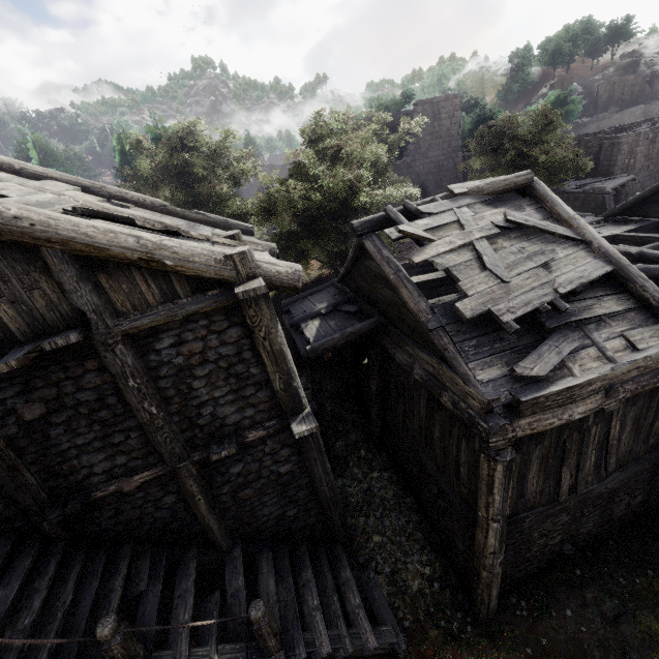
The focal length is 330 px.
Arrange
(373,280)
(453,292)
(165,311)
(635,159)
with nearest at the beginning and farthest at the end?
1. (165,311)
2. (373,280)
3. (453,292)
4. (635,159)

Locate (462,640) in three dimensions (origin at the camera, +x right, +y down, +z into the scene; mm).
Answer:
(2906, 6782, 7218)

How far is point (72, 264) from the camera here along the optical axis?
485 cm

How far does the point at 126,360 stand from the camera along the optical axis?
17.9 ft

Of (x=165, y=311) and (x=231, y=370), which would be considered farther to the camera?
(x=231, y=370)

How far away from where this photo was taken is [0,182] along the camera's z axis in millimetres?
5934

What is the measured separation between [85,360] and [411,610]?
8.80 meters

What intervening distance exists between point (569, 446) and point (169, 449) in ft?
25.3

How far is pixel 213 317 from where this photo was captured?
582 cm

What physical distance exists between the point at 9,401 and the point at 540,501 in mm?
9966

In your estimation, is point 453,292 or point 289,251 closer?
point 453,292

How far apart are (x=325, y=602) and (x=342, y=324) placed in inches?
276

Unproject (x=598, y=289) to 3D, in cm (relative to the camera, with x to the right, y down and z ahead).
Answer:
(604, -91, 742)

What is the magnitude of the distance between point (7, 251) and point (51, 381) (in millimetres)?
2064

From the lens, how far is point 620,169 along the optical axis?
26.8 metres

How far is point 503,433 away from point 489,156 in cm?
2249

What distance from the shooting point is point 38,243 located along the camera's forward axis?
4.60m

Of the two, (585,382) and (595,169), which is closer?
(585,382)

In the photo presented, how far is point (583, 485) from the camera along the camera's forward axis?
7.06 metres

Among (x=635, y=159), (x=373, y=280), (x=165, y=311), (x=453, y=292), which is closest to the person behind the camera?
(x=165, y=311)

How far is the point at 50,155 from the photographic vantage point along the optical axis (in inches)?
1508

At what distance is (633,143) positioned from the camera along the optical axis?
26.7 metres

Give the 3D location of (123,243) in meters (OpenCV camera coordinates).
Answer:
(-3.05, -1.27, 4.91)
